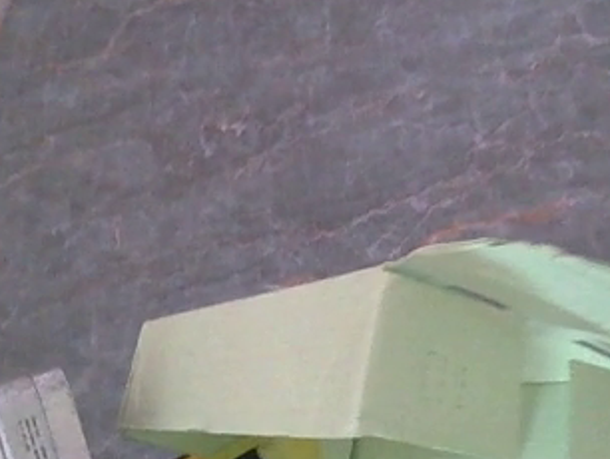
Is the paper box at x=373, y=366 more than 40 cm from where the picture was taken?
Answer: no
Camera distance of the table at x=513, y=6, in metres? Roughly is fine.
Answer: 0.44 m
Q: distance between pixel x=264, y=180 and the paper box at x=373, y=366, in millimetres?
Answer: 335 mm
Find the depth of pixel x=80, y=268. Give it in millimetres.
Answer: 543 mm
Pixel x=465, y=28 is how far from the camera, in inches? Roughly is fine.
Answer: 18 in
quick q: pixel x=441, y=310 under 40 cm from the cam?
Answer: yes
